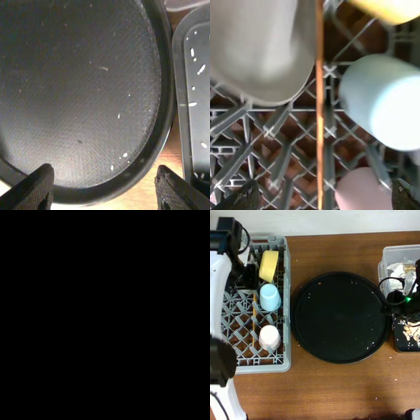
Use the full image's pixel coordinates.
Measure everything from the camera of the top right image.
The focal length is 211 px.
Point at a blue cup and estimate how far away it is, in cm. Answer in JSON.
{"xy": [395, 97], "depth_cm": 13.9}
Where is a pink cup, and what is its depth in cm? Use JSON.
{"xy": [362, 200], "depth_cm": 22.8}
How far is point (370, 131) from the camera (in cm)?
15.7
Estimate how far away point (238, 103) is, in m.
0.256
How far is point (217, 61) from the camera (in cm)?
9.6
